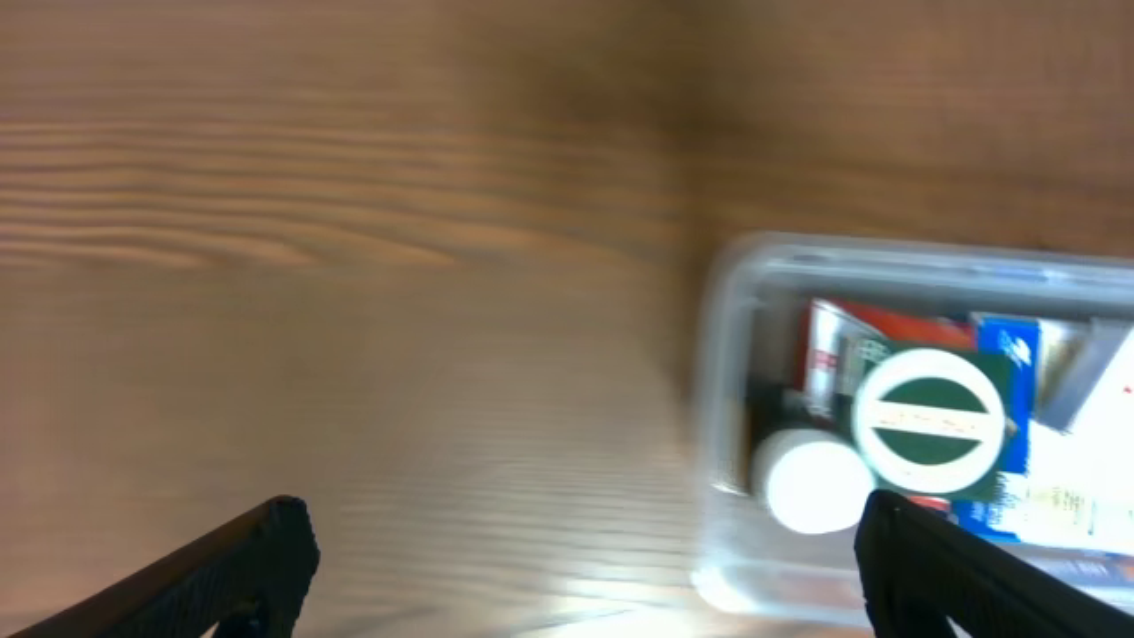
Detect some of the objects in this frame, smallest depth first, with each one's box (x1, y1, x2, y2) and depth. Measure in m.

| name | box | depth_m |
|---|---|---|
| white round cap | [755, 429, 875, 535] | 0.182 |
| green and white box | [838, 338, 1015, 500] | 0.225 |
| blue box | [951, 315, 1042, 542] | 0.260 |
| clear plastic bin | [693, 234, 1134, 626] | 0.295 |

